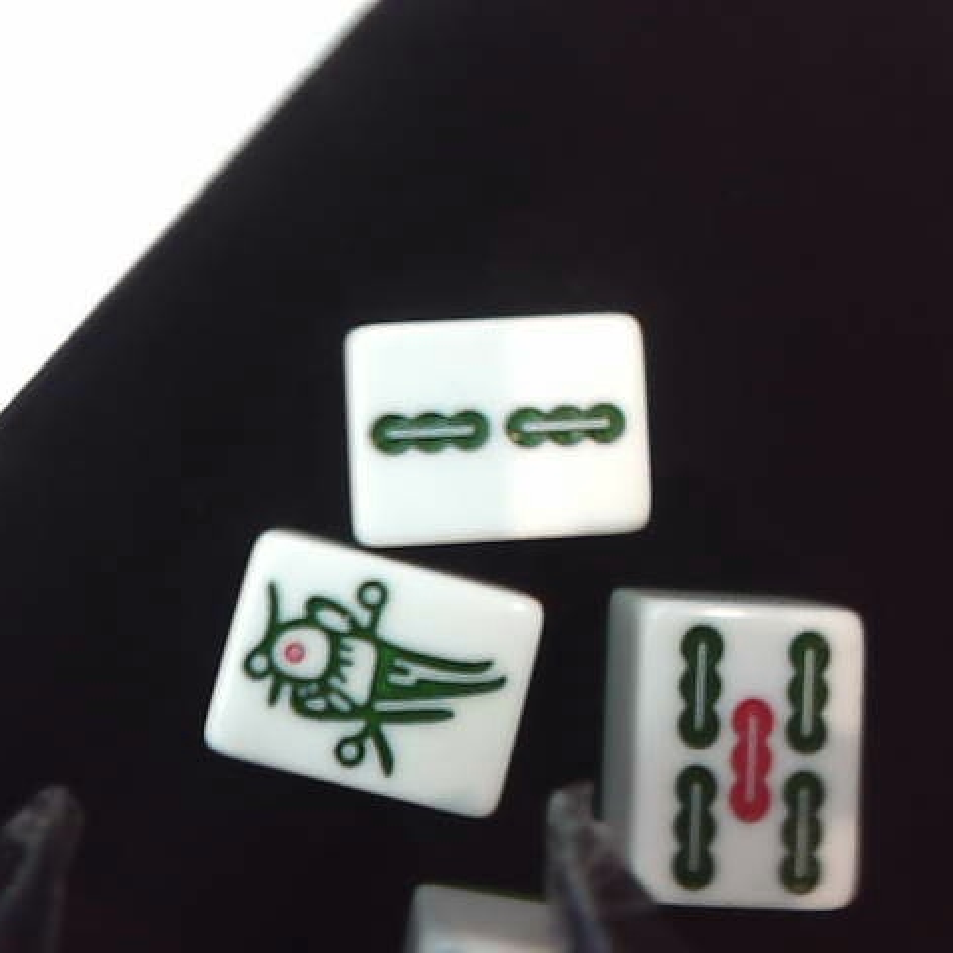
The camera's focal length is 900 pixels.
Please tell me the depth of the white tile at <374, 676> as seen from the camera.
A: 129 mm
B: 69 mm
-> A
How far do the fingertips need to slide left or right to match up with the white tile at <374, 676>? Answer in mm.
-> right by 7 mm
